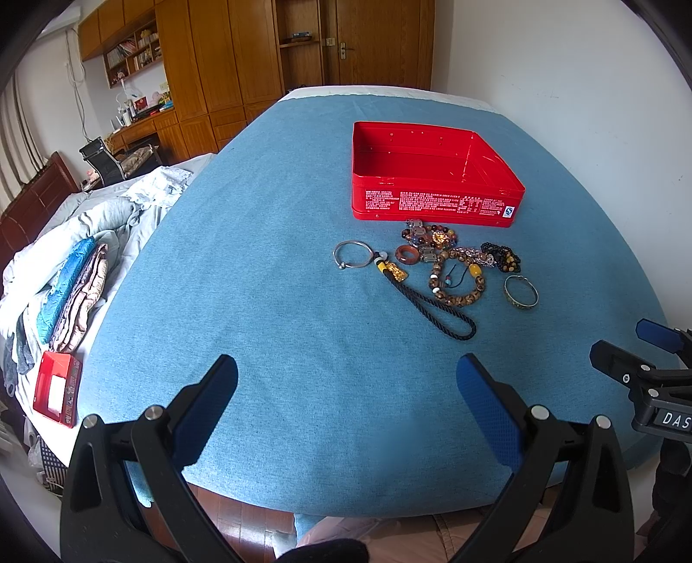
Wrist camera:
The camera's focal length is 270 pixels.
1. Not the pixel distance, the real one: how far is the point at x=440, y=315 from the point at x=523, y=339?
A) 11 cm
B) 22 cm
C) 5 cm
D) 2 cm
A
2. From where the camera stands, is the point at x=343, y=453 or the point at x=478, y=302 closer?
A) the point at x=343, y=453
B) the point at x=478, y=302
A
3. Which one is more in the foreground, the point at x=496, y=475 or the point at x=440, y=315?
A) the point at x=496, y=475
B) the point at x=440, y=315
A
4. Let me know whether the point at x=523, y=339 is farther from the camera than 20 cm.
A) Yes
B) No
A
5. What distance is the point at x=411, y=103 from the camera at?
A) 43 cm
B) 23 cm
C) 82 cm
C
